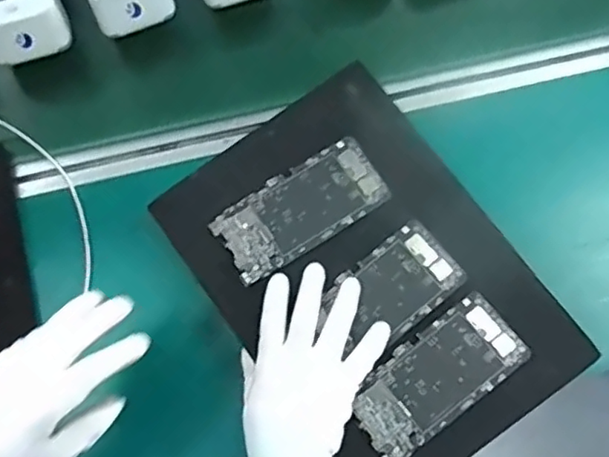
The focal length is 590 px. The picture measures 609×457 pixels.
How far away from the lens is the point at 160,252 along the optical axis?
0.573 m

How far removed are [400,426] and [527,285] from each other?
16.1 cm

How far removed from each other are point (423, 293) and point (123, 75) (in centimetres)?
40.5

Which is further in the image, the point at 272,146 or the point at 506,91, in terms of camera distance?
the point at 506,91

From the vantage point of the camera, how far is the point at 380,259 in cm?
52.3

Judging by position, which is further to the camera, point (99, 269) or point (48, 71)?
point (48, 71)

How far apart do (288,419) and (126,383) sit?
0.199 meters

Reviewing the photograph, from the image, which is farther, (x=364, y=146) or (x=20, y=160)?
(x=20, y=160)

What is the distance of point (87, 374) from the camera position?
42.0 cm

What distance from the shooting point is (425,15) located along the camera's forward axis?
27.94 inches

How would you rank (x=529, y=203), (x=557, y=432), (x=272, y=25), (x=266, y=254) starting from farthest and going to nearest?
(x=557, y=432) → (x=272, y=25) → (x=529, y=203) → (x=266, y=254)

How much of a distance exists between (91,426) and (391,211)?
0.301 metres

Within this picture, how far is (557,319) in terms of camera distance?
0.497 meters

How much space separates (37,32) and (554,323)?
1.851ft

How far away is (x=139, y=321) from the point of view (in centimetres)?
56.6

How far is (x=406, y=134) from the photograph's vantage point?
544 mm

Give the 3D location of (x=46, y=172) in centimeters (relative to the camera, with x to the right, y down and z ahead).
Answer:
(-26.3, -5.6, 60.7)

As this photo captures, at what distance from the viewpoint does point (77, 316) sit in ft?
1.492

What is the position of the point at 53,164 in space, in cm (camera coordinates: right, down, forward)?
(-25.7, -6.5, 60.8)

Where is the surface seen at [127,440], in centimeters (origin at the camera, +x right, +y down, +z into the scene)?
(-16.5, 19.7, 54.4)

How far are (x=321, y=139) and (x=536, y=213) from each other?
228mm

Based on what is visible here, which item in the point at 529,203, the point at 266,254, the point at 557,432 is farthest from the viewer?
the point at 557,432

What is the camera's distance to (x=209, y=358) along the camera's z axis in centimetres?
56.3
